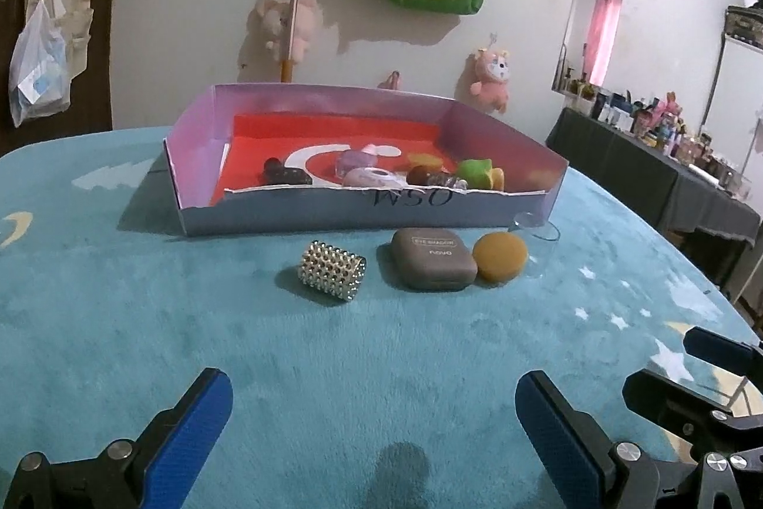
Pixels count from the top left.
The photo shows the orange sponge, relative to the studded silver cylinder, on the right.
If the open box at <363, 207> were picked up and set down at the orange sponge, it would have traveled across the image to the right.
